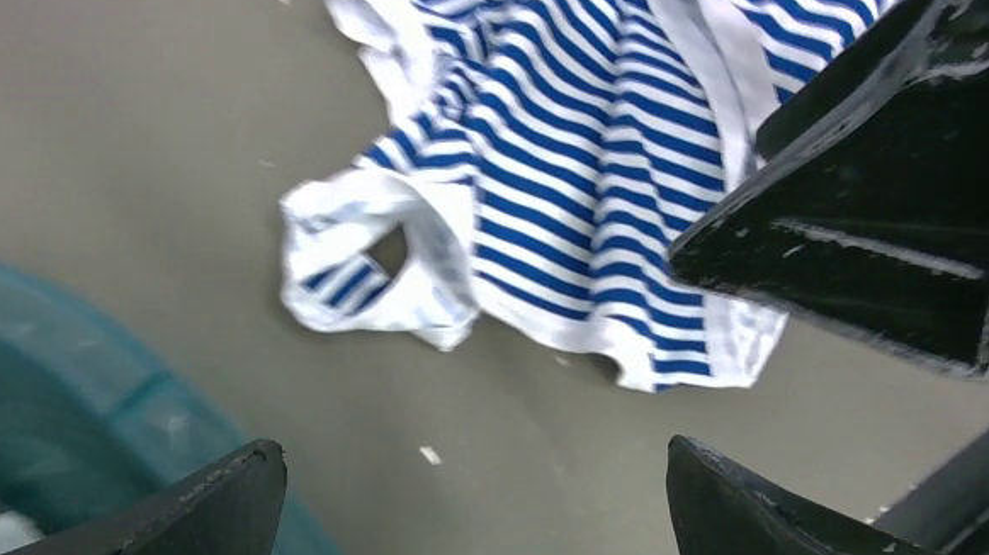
Is the teal basket located at column 45, row 406 to the left or right of the gripper in the image? Answer: left
Horizontally in the frame, is the hand to the right or left of the striped cloth located at column 578, row 104? Answer: left
Answer down or up: on screen, which way is the teal basket located at column 45, row 406 from the striped cloth located at column 578, row 104? Answer: down
Taking the striped cloth located at column 578, row 104 as the reference, is the teal basket located at column 45, row 406 closer or farther from the camera's point of view? Answer: closer
